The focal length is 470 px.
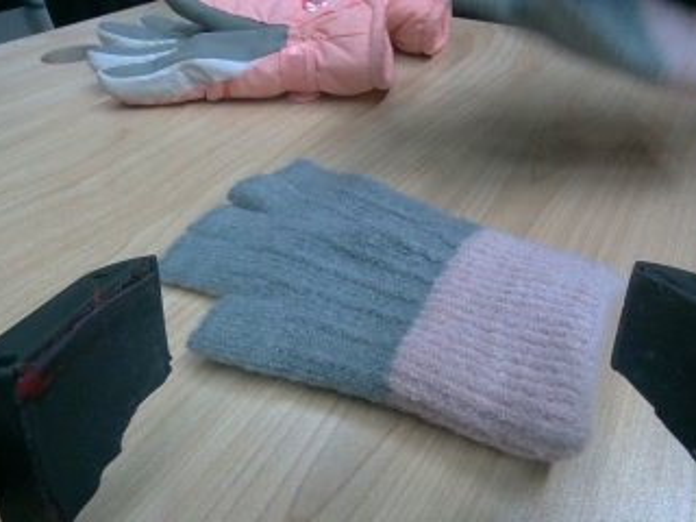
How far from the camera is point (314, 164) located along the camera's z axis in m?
0.235

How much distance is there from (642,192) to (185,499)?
0.751 feet

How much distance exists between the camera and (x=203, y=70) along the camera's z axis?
28.8cm

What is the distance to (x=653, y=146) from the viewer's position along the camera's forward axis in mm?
255

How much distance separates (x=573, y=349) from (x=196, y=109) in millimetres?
266

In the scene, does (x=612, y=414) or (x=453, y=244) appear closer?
(x=612, y=414)

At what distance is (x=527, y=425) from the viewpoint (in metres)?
0.120

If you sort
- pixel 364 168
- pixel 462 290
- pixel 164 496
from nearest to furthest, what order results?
pixel 164 496
pixel 462 290
pixel 364 168

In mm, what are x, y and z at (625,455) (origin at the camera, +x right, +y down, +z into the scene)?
(76, 53, 129)

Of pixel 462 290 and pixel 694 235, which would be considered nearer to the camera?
pixel 462 290

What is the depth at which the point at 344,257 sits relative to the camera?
17.5 cm

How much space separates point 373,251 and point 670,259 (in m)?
0.120

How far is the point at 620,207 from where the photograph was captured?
0.703 feet

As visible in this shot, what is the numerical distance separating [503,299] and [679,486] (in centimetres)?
6.5

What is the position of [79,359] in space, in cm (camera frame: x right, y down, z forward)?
(-3.9, 1.4, 6.7)

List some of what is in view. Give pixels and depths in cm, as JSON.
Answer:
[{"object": "matching grey glove", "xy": [375, 303], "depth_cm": 15.7}]

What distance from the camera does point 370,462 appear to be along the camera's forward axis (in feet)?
0.422

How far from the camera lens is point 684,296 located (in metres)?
0.074
